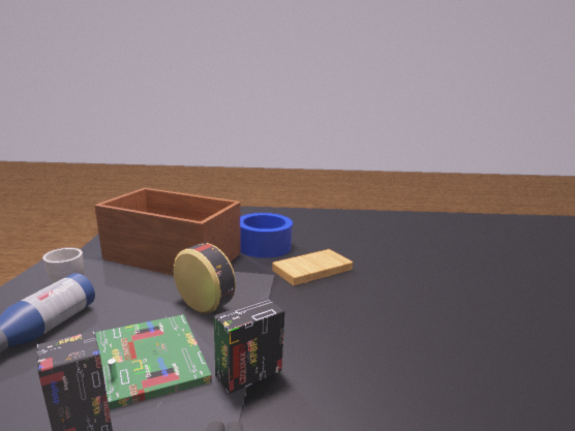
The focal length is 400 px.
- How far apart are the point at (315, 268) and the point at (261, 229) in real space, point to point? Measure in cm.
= 11.7
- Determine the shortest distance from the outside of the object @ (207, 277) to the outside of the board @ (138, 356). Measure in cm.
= 2.2
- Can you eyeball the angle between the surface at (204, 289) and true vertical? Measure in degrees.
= 0
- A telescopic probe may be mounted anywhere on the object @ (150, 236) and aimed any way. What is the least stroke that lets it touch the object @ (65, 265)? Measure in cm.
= 7.0
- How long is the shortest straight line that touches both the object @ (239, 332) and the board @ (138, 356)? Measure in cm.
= 0.5
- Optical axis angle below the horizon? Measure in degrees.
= 18
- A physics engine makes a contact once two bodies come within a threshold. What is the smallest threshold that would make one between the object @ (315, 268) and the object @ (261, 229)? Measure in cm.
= 4.1
